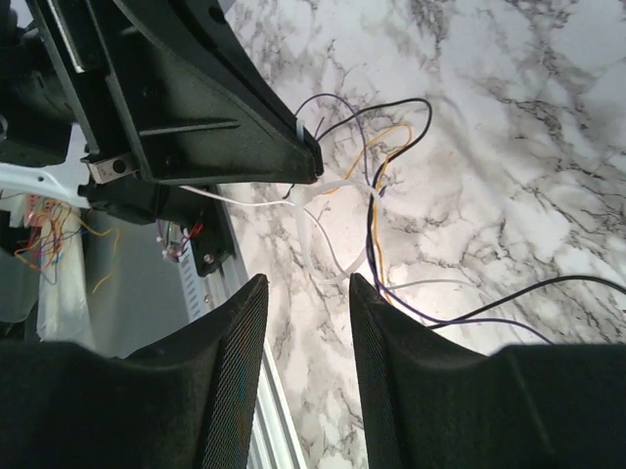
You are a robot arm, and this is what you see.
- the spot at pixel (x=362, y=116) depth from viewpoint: 36.6 centimeters
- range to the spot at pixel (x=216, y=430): 7.1 centimeters
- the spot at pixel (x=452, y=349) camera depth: 7.7 centimeters
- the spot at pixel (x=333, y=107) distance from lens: 39.5 centimeters
